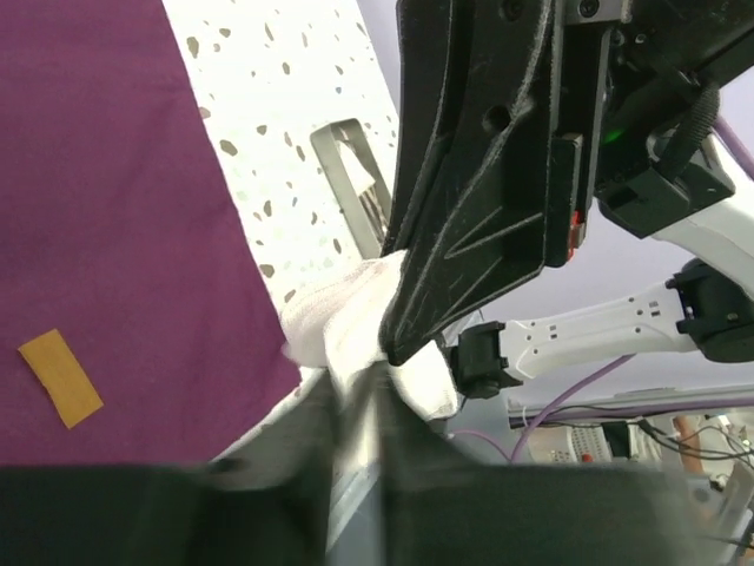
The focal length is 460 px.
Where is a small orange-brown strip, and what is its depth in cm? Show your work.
Pixel: (48, 354)
Edge pixels: (36, 337), (87, 417)
Span in the image = √((87 - 36)² + (417 - 337)²) = 95 px
Actual span ≈ 5.9 cm
Depth = focal length × actual span / span in the image = 460 × 5.9 / 95 = 28.6 cm
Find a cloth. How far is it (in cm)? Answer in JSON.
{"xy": [124, 250], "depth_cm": 33.9}
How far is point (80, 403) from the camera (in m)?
0.292
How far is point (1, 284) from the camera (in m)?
0.272
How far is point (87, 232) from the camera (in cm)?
32.0
